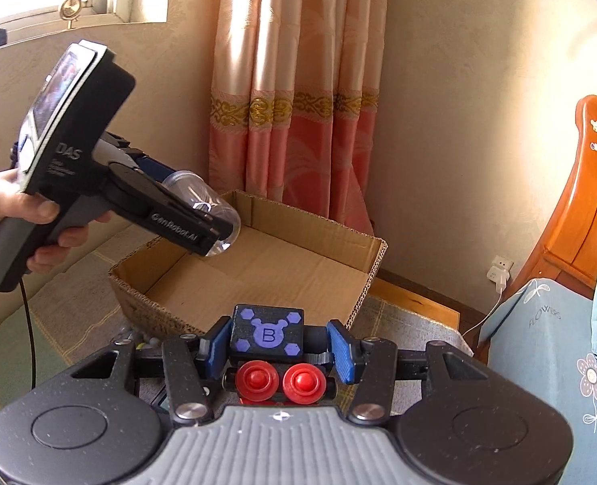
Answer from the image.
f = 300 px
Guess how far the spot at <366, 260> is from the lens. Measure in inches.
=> Roughly 16.9 inches from the viewpoint.
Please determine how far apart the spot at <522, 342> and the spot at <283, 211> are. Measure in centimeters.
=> Just about 74.2 centimeters.
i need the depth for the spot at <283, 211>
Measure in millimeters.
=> The spot at <283, 211> sits about 448 millimeters away.
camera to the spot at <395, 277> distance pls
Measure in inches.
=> Estimated at 46.7 inches.
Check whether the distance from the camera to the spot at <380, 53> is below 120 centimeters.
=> yes
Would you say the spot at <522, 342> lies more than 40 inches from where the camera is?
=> no
